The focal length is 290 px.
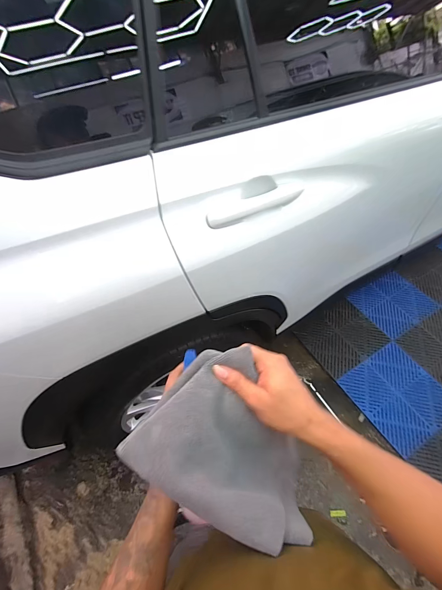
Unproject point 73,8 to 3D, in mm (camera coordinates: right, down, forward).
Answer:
(-939, -1819, 1846)

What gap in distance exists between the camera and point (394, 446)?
50.90 inches

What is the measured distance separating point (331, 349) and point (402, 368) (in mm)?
357

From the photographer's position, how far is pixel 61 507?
1.243 metres

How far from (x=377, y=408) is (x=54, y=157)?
1.568m

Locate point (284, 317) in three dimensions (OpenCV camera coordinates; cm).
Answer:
(23.0, 8.1, 106.0)

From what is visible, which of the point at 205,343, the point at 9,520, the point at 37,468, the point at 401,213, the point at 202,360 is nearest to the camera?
the point at 202,360

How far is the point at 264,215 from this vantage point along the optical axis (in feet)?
2.103

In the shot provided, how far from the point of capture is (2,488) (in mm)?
1232

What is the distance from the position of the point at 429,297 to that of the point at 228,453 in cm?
186.0

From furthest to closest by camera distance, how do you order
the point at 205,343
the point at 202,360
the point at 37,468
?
the point at 37,468
the point at 205,343
the point at 202,360

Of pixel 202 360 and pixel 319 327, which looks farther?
pixel 319 327

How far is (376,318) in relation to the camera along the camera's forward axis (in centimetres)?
165.4

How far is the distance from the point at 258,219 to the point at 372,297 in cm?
135.3

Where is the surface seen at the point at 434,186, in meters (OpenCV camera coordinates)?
(0.738, -0.376, 1.003)

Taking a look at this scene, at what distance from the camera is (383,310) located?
1.662 m

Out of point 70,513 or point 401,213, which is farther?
point 70,513

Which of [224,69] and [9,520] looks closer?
[224,69]

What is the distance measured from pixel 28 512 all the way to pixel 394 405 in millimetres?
1691

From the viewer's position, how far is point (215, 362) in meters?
0.349

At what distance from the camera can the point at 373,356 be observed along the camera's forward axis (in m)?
1.524

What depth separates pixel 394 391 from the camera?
1428 mm

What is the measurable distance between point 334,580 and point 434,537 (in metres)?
0.135
